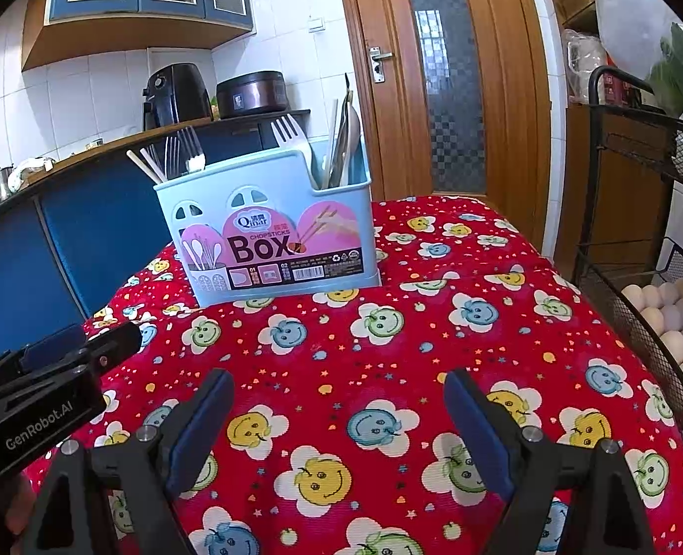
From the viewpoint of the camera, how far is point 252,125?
39.46 inches

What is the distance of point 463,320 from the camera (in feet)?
0.695

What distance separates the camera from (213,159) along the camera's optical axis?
2.783 feet

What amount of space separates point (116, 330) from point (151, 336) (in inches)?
5.19

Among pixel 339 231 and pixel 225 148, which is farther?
pixel 225 148

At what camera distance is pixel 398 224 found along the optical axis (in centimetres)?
41.4

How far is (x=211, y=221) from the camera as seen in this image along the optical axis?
0.239 meters

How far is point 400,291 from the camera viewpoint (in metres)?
0.248

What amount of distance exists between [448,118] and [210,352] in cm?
134.6

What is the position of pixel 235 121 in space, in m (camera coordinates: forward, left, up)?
(0.896, 0.360, 0.536)

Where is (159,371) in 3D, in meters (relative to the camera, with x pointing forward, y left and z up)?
(0.213, 0.153, -0.077)

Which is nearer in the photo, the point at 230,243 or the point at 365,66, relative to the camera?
the point at 230,243

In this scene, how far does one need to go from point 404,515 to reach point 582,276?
445 millimetres

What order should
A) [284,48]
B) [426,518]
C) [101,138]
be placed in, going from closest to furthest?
[426,518] → [101,138] → [284,48]

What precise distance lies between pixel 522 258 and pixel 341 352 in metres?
0.227

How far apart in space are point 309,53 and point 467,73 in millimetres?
740

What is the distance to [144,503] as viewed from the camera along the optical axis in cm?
4.1

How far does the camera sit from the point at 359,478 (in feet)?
0.411

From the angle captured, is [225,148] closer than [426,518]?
No

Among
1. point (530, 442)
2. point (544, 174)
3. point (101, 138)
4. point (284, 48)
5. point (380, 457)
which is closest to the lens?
point (530, 442)

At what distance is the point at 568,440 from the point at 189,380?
0.255 m

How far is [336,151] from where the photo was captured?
0.832ft

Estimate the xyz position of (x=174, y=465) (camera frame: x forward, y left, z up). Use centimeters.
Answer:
(5.7, 4.3, -4.7)
